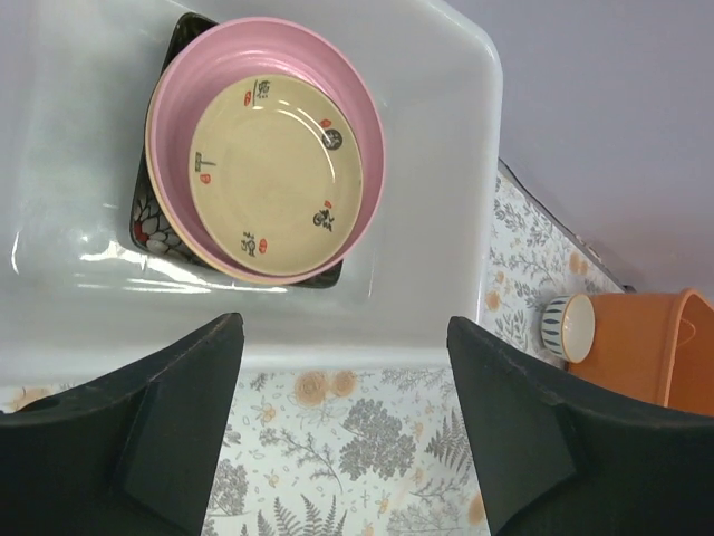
Q: Which one is less deep in the scene, the pink round plate located at x=348, y=112 or the black square floral plate located at x=151, y=218?
1. the black square floral plate 2. the pink round plate
A: 1
Q: What's the distance from my viewpoint to the cream plate located at x=273, y=168?
1. 67.3 cm 2. 129.7 cm 3. 34.9 cm
A: 3
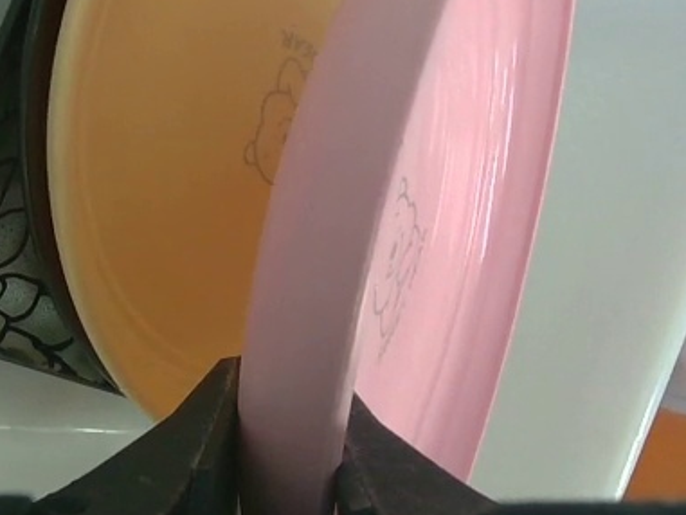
Q: Which one is less deep in the scene, the yellow plate located at x=193, y=161 or the pink plate located at x=443, y=215?
1. the pink plate 2. the yellow plate
A: 2
Q: What's the distance from my viewpoint to the surface at x=409, y=110?
1. 38.2 cm 2. 14.7 cm 3. 23.7 cm 4. 9.2 cm
A: 4
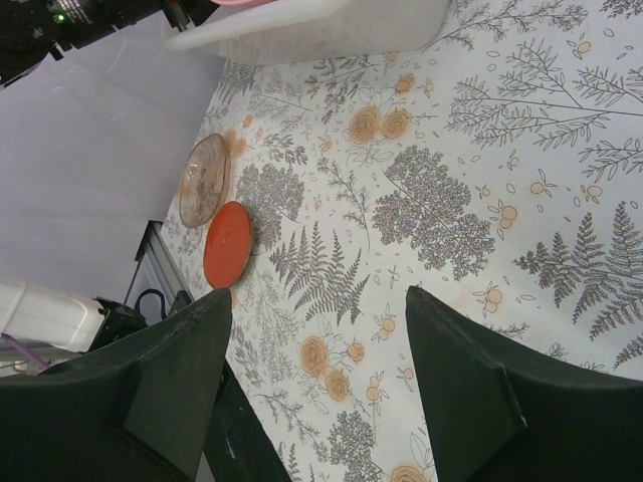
Q: Which one is less deep in the scene, the brownish plate located at x=203, y=180 or the surface at x=385, y=403?
1. the brownish plate located at x=203, y=180 2. the surface at x=385, y=403
A: 2
Q: What's the distance from my viewpoint to the surface at x=40, y=312?
1. 75.6 cm 2. 133.1 cm 3. 42.9 cm 4. 24.4 cm
A: 3
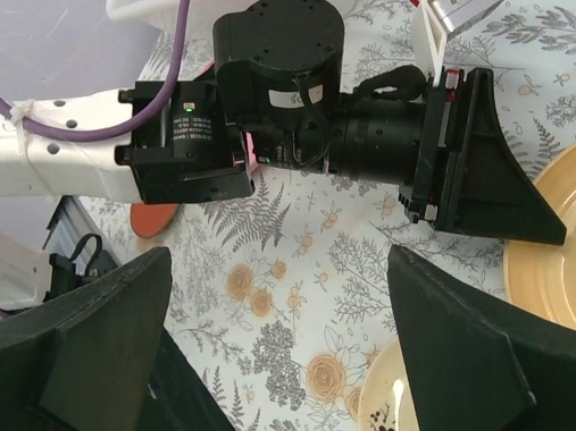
Q: Which one is less deep in the scene, the surface at x=193, y=216 or the surface at x=243, y=322?
1. the surface at x=193, y=216 2. the surface at x=243, y=322
A: 2
Q: What's the distance from my viewpoint to the red-orange saucer located at x=152, y=218?
1. 61.6 cm 2. 104.8 cm 3. 36.2 cm 4. 178.3 cm
A: 1
